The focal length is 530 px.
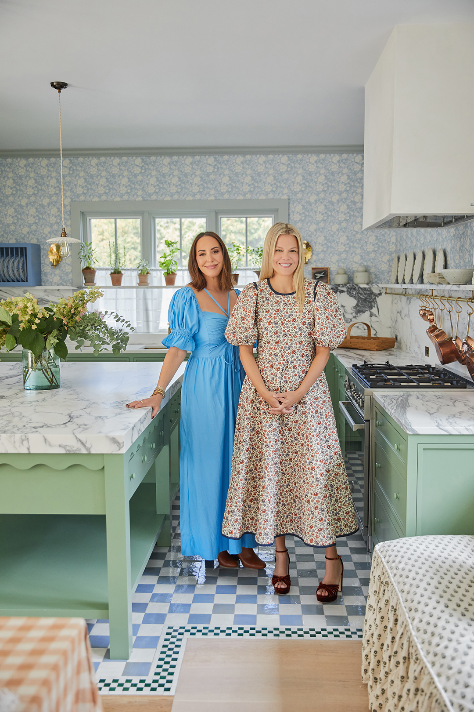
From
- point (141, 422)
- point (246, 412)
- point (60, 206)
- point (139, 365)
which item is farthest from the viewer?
point (60, 206)

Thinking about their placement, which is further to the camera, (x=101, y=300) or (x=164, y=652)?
(x=101, y=300)

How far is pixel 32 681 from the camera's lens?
2.61ft

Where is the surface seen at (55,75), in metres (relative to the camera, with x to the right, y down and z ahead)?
(-1.10, -1.70, 3.20)

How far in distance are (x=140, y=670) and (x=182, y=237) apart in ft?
13.4

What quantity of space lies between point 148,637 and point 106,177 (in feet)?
13.8

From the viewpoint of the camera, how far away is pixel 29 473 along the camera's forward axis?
1.74 metres

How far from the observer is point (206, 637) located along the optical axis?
196 cm

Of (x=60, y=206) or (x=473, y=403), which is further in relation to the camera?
(x=60, y=206)

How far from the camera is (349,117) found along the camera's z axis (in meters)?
3.96

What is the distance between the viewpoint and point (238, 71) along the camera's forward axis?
313 centimetres

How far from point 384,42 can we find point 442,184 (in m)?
0.85

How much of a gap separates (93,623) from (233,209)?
12.6 feet

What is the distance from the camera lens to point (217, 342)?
7.80 feet

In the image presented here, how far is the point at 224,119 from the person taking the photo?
3984 mm

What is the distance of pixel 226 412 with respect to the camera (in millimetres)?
2396

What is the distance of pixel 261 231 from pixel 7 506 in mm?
3914

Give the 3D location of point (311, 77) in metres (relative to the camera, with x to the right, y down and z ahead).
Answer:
(0.45, -1.69, 3.20)

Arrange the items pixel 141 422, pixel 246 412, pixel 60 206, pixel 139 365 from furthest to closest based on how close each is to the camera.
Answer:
1. pixel 60 206
2. pixel 139 365
3. pixel 246 412
4. pixel 141 422

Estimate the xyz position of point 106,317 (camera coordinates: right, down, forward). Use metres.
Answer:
(-1.27, -0.38, 5.16)

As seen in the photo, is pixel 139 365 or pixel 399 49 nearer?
pixel 399 49

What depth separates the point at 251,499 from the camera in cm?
226

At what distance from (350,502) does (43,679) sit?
1.60 meters
